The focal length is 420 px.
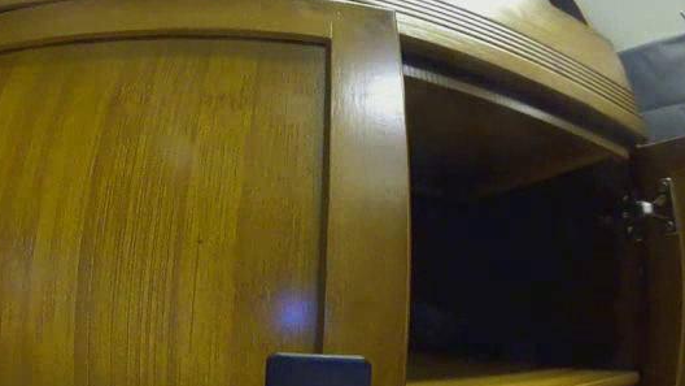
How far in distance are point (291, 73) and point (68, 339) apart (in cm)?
16.1

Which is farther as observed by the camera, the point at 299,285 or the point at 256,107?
the point at 256,107

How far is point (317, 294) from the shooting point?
0.504 ft

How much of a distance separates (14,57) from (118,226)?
0.427 feet

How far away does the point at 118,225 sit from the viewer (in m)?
0.145

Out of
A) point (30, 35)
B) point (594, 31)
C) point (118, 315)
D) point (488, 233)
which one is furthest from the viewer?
point (488, 233)

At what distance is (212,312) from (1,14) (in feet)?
0.762

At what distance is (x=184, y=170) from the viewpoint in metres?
0.158

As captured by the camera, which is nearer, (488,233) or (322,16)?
(322,16)

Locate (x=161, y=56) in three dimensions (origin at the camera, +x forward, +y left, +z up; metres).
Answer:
(0.175, 0.081, 0.077)

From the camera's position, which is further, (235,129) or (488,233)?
(488,233)

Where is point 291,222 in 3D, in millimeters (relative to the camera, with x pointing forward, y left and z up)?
(161, 20, -13)

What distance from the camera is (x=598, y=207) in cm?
34.3

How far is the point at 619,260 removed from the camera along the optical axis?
30.9cm

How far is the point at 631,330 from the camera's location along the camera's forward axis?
27.5 centimetres

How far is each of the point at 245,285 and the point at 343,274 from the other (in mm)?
38

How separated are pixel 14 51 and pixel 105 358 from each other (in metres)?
0.185

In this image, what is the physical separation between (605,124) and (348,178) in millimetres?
258

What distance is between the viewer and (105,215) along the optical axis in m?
0.145

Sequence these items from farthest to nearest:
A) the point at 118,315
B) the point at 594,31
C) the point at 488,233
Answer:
the point at 488,233, the point at 594,31, the point at 118,315

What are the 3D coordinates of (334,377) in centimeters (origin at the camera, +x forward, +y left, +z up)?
(10.6, 0.2, -5.9)

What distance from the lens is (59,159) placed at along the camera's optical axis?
148 millimetres

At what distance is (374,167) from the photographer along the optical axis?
6.85 inches
